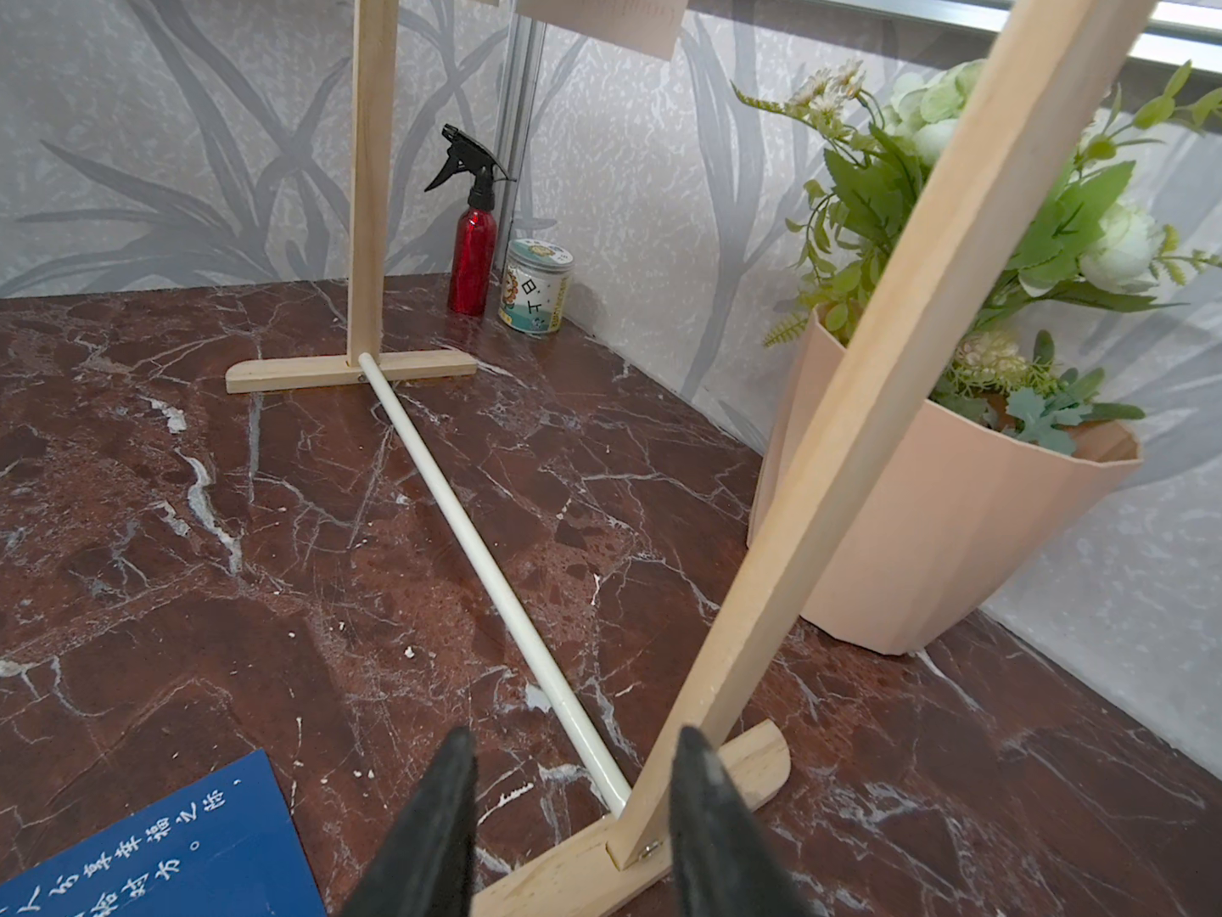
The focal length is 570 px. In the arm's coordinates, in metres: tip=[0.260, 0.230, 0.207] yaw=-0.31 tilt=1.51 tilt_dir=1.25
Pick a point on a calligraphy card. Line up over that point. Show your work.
Calligraphy card: at (200, 859)
Going straight down, the gripper lands: below the picture
Error right in the picture ≈ -0.109 m
Error up in the picture ≈ 0.059 m
Picture right, in the arm's axes = (cos(yaw), sin(yaw)) = (cos(-0.31), sin(-0.31)) = (0.952, -0.305)
Picture up, in the arm's axes = (-sin(yaw), cos(yaw)) = (0.305, 0.952)
Move = error right × picture right + error up × picture up = -0.109 × (0.952, -0.305) + 0.059 × (0.305, 0.952) = (-0.086, 0.089) m
Goal = tip + move = (0.260, 0.230) + (-0.086, 0.089) = (0.174, 0.319) m
Distance to move = √((-0.086)² + 0.089²) = 0.124 m
Lined up before moving (within 0.02 m)? 0.124 ≥ 0.02, so no
